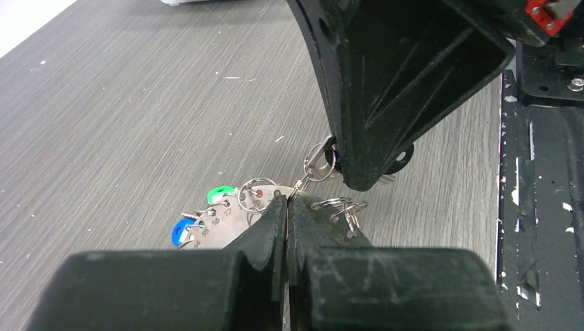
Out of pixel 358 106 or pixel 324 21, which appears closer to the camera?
pixel 324 21

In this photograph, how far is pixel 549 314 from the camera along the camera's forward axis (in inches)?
6.45

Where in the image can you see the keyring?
(223, 223)

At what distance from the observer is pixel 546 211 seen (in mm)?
194

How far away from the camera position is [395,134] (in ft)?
0.406

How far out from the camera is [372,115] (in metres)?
0.114

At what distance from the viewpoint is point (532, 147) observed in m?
0.222

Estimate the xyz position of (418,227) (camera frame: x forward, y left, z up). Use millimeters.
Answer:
(204, -87, -41)

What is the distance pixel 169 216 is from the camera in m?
0.246

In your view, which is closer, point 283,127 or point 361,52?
point 361,52

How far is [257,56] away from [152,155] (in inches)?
6.47

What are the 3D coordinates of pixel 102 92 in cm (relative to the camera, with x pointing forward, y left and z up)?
(36.7, 23.5, 9.3)

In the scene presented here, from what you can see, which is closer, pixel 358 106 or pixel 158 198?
pixel 358 106

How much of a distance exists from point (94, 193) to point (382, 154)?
0.270m

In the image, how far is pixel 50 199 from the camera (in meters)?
0.281

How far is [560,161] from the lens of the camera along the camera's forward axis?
0.695 ft

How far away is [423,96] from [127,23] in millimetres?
504

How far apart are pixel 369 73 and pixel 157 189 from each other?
225 millimetres
